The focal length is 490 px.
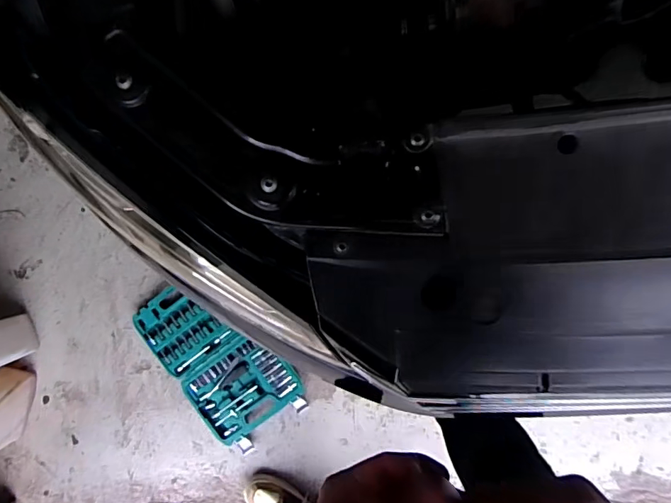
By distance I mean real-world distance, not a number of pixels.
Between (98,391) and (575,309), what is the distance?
1092mm

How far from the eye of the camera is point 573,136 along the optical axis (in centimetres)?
40.7

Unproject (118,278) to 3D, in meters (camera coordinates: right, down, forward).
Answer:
(-0.542, 0.067, 1.152)

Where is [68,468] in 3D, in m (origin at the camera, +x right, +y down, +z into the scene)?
(-0.673, 0.548, 1.134)

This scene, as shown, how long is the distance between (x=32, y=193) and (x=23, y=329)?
0.337 meters

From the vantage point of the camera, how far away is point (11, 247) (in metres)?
1.136

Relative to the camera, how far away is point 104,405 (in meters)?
1.148

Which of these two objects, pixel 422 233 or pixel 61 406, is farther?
pixel 61 406

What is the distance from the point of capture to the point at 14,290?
44.41 inches

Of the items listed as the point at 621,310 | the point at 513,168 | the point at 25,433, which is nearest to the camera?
the point at 513,168

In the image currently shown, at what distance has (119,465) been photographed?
3.751ft

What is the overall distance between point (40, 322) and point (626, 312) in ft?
3.917

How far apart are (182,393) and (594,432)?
962 millimetres

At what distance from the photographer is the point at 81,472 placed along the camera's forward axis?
113.9 centimetres

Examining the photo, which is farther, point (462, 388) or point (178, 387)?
point (178, 387)

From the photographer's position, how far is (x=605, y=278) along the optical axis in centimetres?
47.9

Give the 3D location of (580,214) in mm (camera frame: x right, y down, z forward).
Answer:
(190, -29, 423)

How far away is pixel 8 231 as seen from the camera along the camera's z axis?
113.4 centimetres

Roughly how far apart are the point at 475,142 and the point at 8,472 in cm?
133.2

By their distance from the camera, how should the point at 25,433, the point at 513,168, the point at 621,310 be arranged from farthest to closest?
the point at 25,433 → the point at 621,310 → the point at 513,168

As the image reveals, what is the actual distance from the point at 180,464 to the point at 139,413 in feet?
0.533

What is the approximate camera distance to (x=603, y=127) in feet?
1.328
